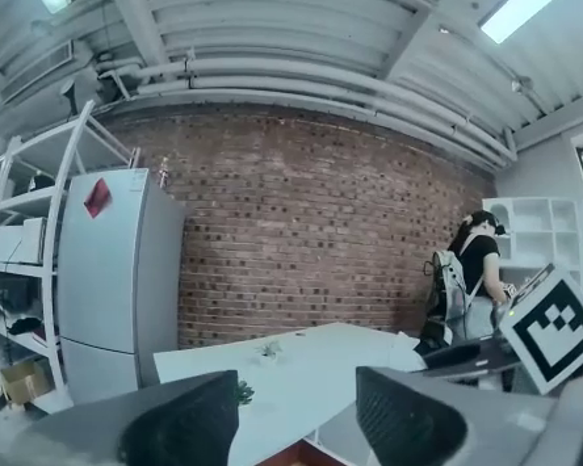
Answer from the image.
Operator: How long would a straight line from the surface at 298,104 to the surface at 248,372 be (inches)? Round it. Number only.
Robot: 74
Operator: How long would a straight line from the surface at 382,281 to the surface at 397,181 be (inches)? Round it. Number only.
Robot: 34
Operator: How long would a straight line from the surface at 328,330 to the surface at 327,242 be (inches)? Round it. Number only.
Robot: 24
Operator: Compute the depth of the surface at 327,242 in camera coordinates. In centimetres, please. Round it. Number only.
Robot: 141
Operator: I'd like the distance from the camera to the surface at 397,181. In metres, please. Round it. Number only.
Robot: 1.58
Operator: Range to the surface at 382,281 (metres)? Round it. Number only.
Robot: 1.41
